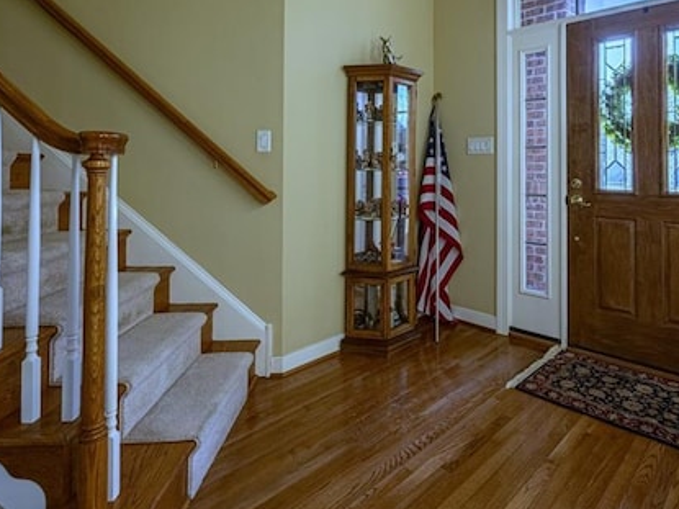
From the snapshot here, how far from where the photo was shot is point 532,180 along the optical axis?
3.17 metres

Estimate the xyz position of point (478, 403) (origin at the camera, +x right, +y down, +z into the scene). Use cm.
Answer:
(69, 73, 238)

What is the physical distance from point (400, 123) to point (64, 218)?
194 centimetres

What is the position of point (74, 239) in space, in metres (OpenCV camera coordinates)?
(-0.73, -0.05, 1.46)

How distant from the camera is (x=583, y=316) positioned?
2.96 metres

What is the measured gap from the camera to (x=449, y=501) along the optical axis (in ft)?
5.57

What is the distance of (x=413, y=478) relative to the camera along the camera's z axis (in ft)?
6.01

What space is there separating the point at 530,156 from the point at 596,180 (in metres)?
0.49

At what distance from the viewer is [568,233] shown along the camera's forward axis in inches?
118

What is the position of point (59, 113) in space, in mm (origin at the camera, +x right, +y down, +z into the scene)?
(-1520, -784, 2851)

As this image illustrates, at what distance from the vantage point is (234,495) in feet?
5.94

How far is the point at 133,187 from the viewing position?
2.81 metres

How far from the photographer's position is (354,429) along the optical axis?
2.20m

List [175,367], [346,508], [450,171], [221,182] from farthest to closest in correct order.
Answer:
[450,171]
[221,182]
[175,367]
[346,508]

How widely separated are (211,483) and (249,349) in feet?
2.89

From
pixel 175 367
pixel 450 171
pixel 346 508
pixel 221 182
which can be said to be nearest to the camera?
pixel 346 508

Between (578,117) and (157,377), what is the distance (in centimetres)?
270

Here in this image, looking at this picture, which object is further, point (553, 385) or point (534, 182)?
point (534, 182)

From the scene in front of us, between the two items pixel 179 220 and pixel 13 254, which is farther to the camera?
pixel 179 220

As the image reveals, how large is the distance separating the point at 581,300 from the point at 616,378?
573mm

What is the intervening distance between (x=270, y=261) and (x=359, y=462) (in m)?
1.20

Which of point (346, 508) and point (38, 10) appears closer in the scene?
point (346, 508)

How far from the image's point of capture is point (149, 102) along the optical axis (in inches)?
107
